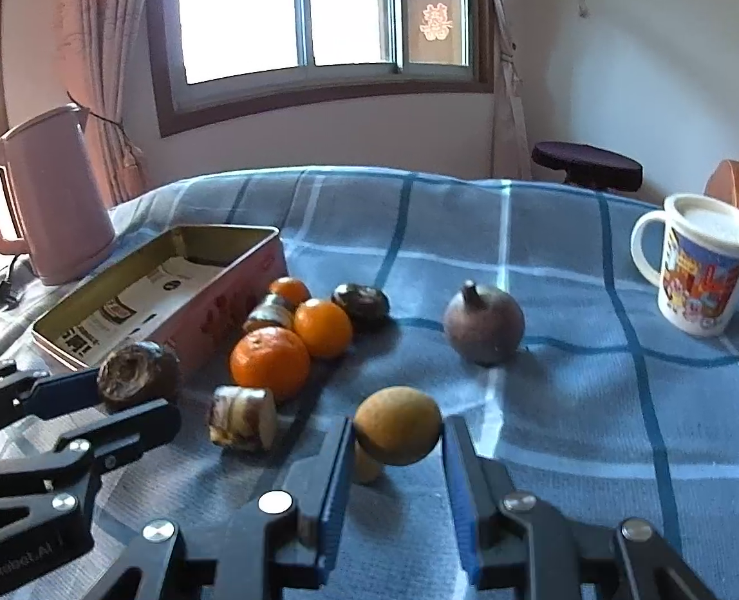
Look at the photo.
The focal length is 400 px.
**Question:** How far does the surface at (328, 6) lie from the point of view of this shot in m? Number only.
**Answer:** 1.33

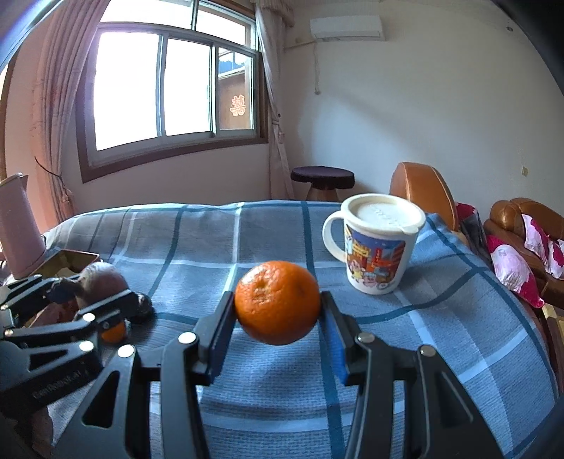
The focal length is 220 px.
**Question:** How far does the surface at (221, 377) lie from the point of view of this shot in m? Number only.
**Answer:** 0.14

